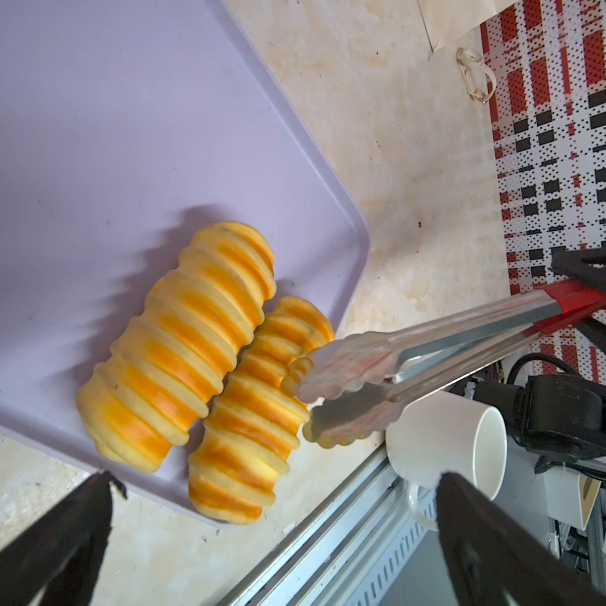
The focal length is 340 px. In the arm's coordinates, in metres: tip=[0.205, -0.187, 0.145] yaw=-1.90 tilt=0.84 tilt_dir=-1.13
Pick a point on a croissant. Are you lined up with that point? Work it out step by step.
Croissant: at (147, 392)
Spot straight below the gripper: (151, 425)
Offset right in the picture ≈ -0.002 m
Offset up in the picture ≈ 0.015 m
Picture right, in the arm's axes = (cos(yaw), sin(yaw)) = (cos(-1.90), sin(-1.90)) = (-0.323, -0.946)
Picture up, in the arm's axes = (-sin(yaw), cos(yaw)) = (0.946, -0.323)
Move = offset right × picture right + offset up × picture up = -0.002 × (-0.323, -0.946) + 0.015 × (0.946, -0.323) = (0.015, -0.003) m
New position = tip + move = (0.205, -0.187) + (0.015, -0.003) = (0.220, -0.190) m
Distance to move = √(0.015² + (-0.003)²) = 0.015 m
Lined up (within 0.02 m)? 0.015 < 0.02, so yes
